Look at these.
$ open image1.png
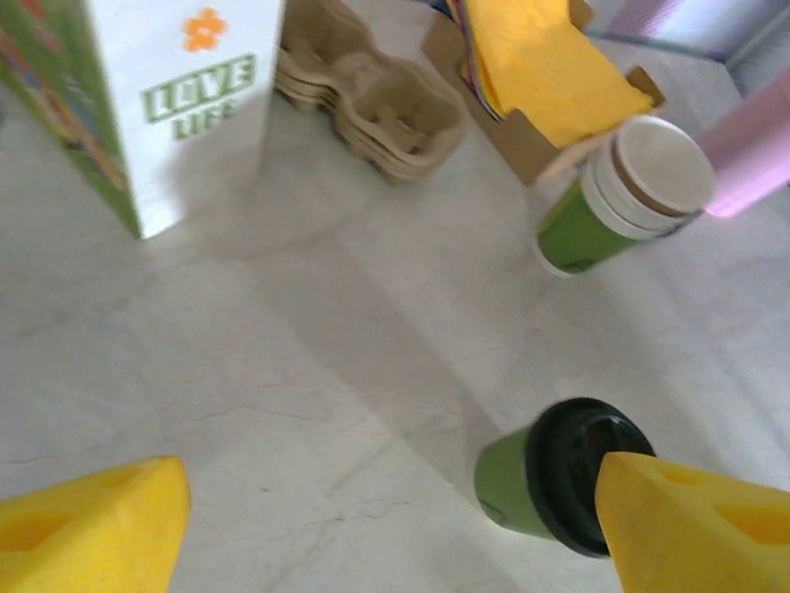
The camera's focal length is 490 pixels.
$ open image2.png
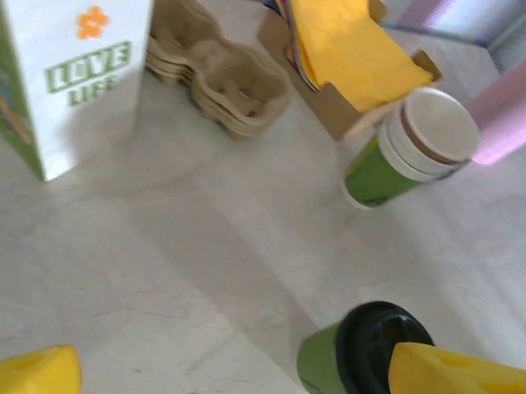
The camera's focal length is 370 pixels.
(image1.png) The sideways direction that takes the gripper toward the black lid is right.
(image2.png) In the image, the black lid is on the right.
